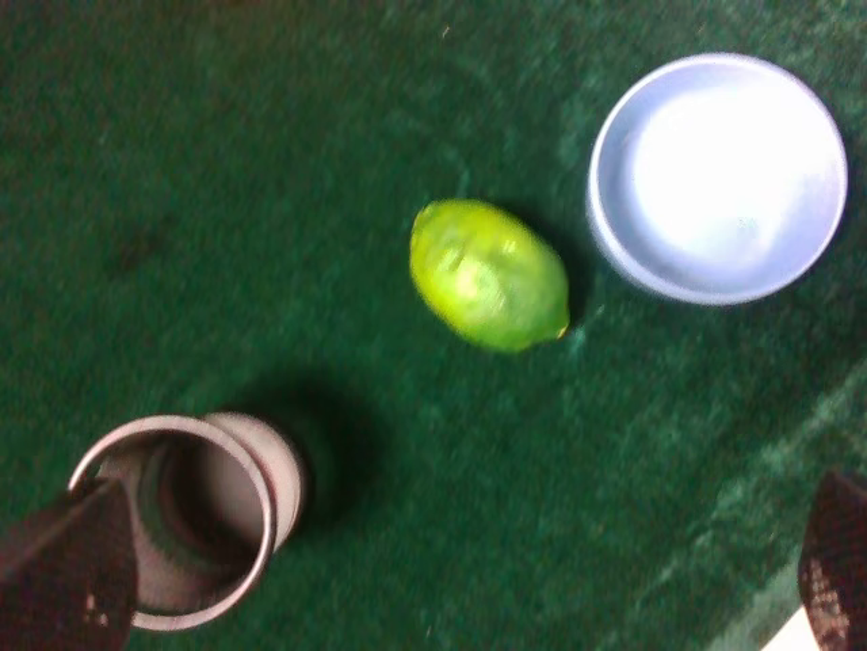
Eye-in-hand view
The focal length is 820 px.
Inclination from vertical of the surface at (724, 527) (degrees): 90 degrees
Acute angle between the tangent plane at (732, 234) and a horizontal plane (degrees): 6 degrees
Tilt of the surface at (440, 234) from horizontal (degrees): 32 degrees
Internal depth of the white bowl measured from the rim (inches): 2.1 inches
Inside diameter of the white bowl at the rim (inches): 4.2 inches
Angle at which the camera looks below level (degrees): 87 degrees
